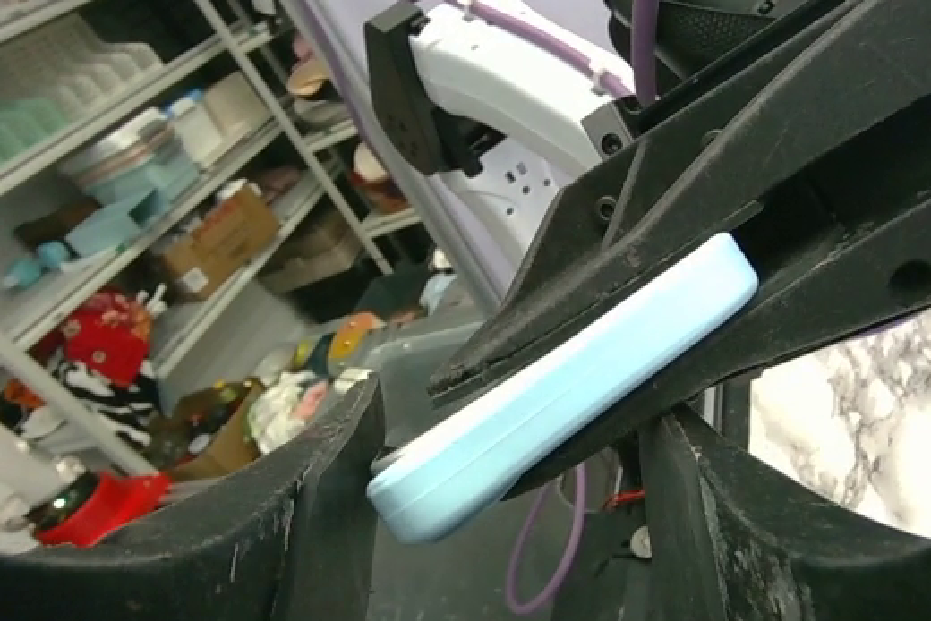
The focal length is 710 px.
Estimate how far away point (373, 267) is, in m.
2.830
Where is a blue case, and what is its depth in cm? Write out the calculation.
Pixel: (455, 469)
Endpoints: (543, 358), (586, 422)
Apparent size = √((586 − 543)² + (422 − 358)²) = 77 px
Actual size ≈ 1.1 cm
Distance from the camera = focal length × actual size ÷ apparent size = 710 × 1.1 ÷ 77 = 10.1 cm
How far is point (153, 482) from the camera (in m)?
0.991
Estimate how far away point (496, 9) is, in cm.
35.8
